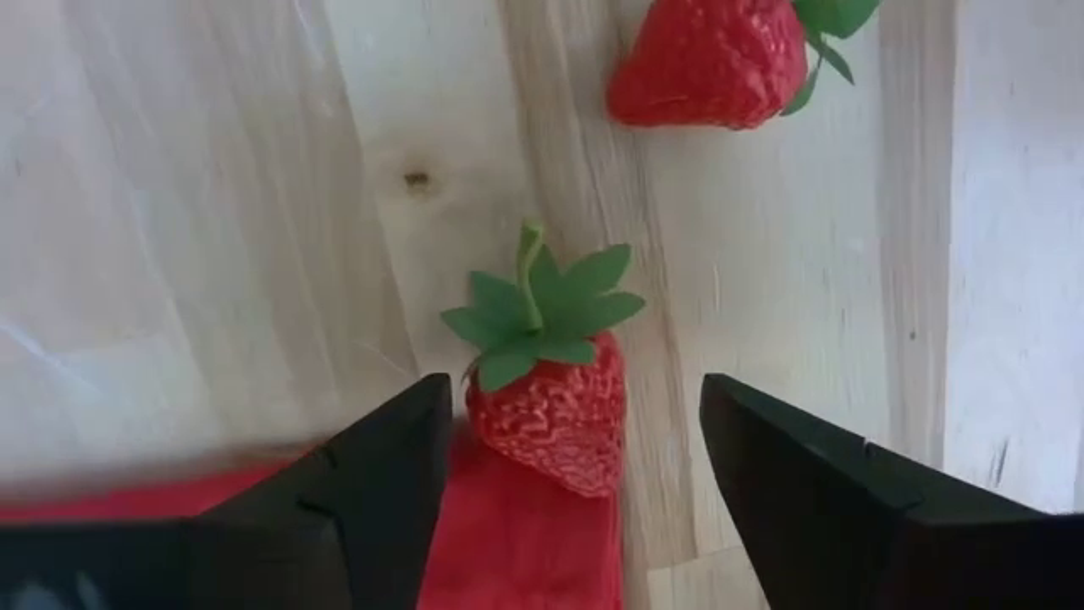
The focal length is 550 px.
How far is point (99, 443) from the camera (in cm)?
11.4
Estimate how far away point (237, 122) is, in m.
0.10
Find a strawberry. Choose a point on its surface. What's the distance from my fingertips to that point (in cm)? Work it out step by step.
Where the fingertips would meet: pixel (592, 398), depth ≈ 10.9 cm
Strawberry: pixel (551, 399), depth ≈ 10.5 cm
Ahead = object depth - fingertip depth = 10.5 - 10.9 = -0.4 cm
Right of the fingertips ≈ -0.8 cm
Down from the fingertips ≈ -0.1 cm
Straight-line distance = √(ahead² + right² + down²) = √((-0.4)² + (-0.8)² + (-0.1)²) = 0.9 cm
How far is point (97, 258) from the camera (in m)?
0.10
